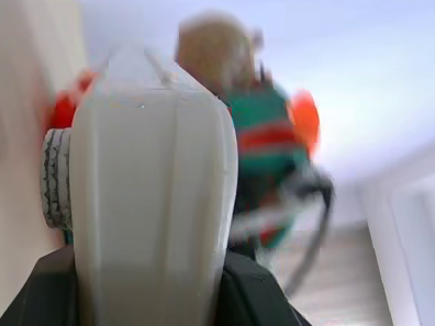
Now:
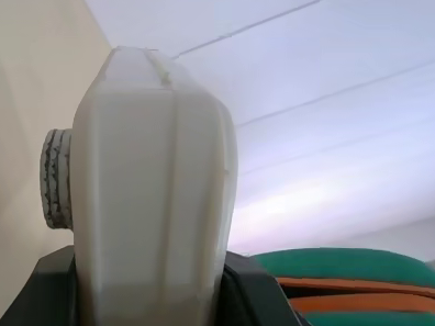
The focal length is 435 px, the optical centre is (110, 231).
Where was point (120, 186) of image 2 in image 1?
moved
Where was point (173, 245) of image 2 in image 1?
moved
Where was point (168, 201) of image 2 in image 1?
moved
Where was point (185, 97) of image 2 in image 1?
moved
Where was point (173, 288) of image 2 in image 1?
moved
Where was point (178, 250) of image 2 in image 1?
moved
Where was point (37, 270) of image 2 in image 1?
on the gripper
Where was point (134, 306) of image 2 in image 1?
moved
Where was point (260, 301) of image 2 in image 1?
on the gripper
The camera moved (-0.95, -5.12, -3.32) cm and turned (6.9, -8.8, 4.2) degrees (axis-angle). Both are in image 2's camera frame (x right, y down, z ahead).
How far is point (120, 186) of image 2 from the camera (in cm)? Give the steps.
In image 1: it moved, so can't triangulate
Depth by eye ≈ 6.9 cm
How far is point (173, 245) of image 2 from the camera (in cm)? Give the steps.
In image 1: it moved, so can't triangulate
Depth by eye ≈ 7.0 cm
